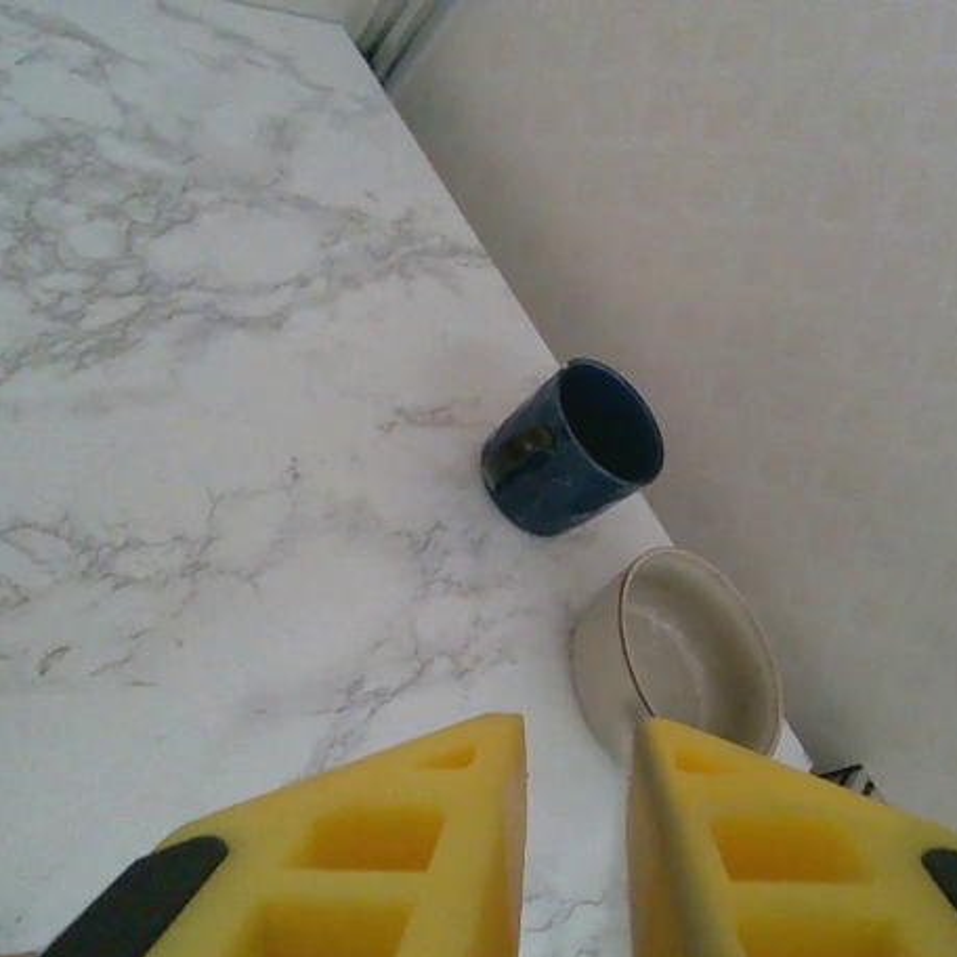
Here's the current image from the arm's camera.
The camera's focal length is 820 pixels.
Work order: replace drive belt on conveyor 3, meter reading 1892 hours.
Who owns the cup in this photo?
Can't tell from the photo.
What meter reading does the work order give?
1892 hours
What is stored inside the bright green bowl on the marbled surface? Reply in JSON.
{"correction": "The bowl is beige, not bright green", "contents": "none visible, it looks empty"}
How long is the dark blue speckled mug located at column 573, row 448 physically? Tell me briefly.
Probably 4.6 in.
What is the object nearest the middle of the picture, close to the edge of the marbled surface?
It is a dark blue mug.
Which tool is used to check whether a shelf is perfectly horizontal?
A spirit level.
